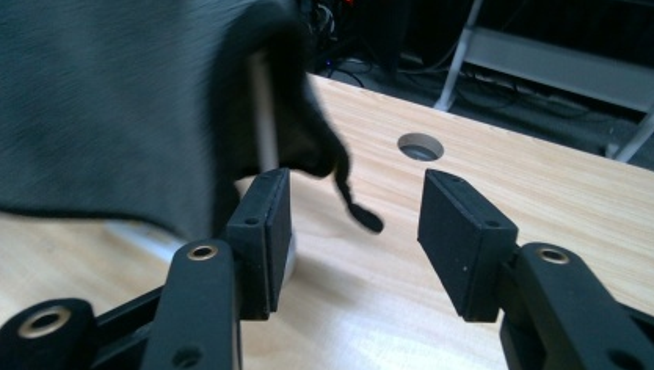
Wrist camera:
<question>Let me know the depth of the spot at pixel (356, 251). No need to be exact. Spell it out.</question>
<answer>Twenty-seven centimetres</answer>
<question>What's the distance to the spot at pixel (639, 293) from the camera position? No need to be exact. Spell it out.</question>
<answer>Twenty-five centimetres</answer>
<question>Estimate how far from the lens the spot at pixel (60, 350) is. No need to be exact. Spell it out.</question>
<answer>Five centimetres</answer>
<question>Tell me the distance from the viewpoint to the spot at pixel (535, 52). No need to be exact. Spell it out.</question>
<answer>One hundred thirty-three centimetres</answer>
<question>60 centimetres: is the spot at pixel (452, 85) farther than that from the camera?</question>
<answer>Yes</answer>
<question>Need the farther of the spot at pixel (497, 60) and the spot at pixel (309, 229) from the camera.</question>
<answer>The spot at pixel (497, 60)</answer>
